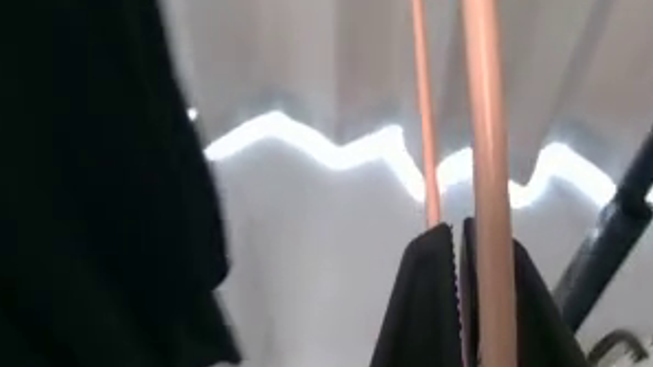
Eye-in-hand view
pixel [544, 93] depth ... 118.9 centimeters
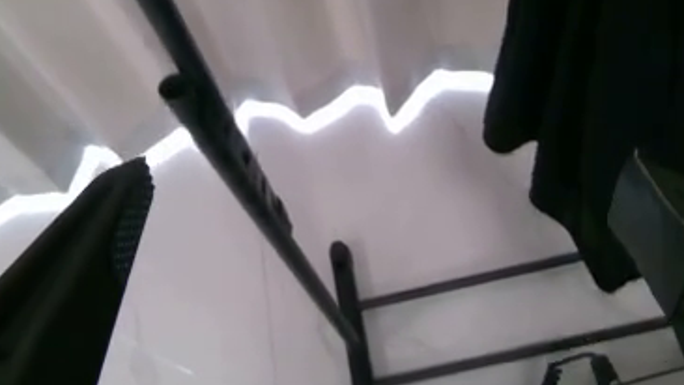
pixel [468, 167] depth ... 122.0 centimeters
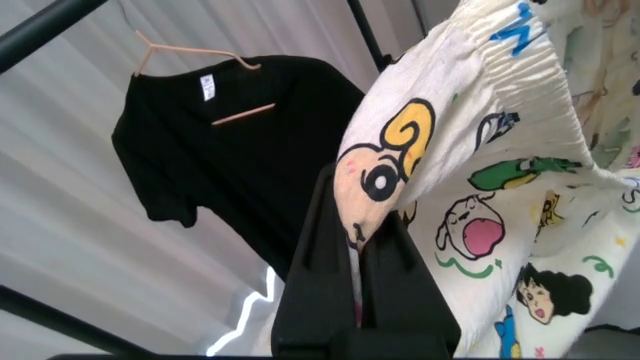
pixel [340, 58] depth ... 139.8 centimeters
